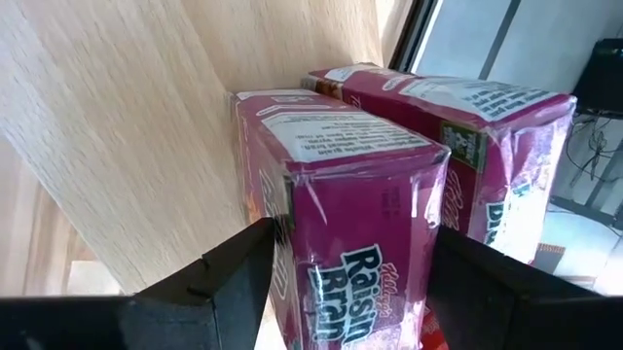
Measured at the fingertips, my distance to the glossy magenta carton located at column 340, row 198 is 3.9 centimeters.
